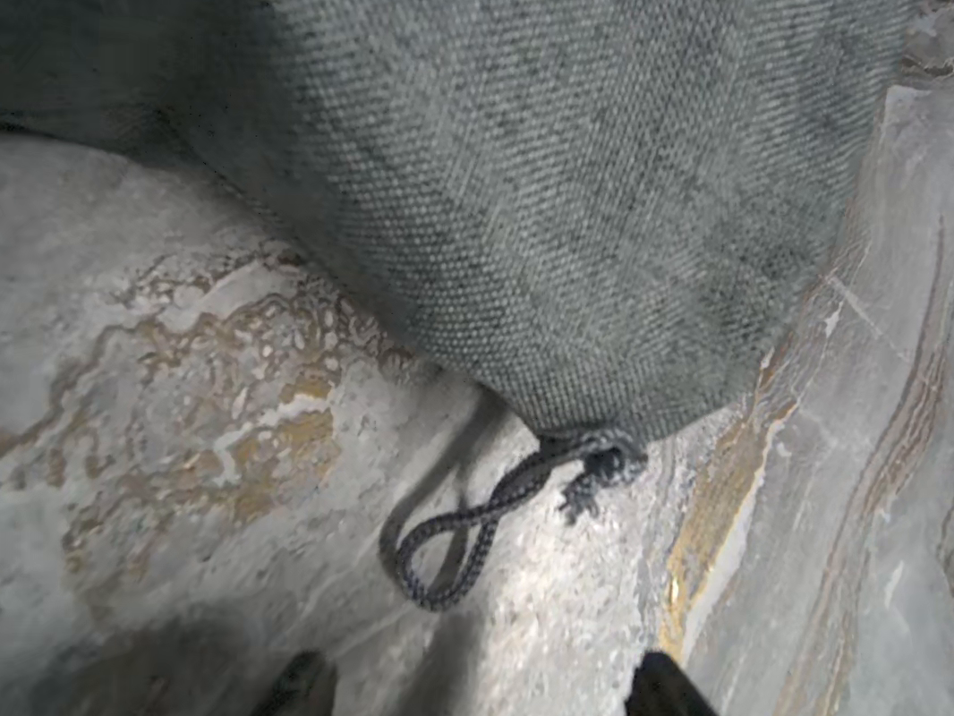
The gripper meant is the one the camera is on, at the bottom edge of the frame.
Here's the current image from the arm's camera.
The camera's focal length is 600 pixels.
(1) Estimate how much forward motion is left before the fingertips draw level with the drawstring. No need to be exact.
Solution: 2 cm
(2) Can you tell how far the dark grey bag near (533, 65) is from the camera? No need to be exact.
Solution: 8 cm
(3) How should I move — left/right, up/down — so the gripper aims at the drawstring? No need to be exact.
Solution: right by 2 cm; up by 3 cm
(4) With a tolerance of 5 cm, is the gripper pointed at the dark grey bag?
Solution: no
